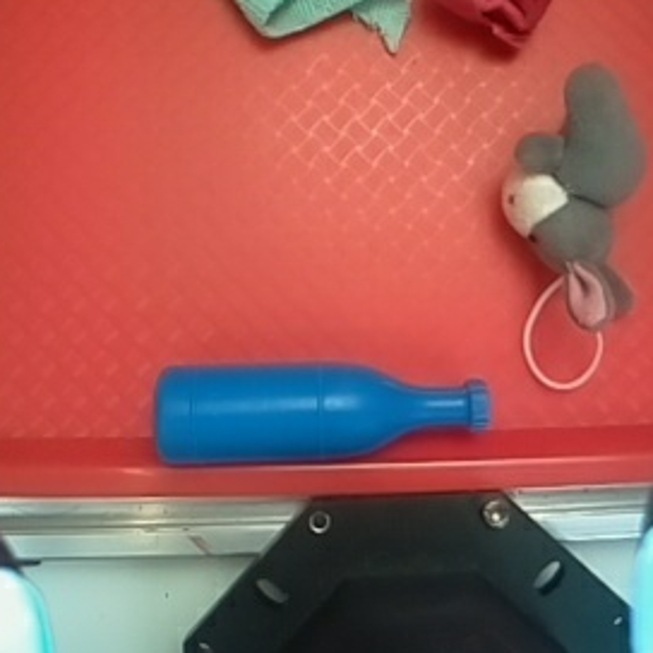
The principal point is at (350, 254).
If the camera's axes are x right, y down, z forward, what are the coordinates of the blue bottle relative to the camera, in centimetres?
(-1.5, 5.1, 25.2)
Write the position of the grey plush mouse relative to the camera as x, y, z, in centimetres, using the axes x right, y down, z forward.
(7.5, -2.3, 25.9)
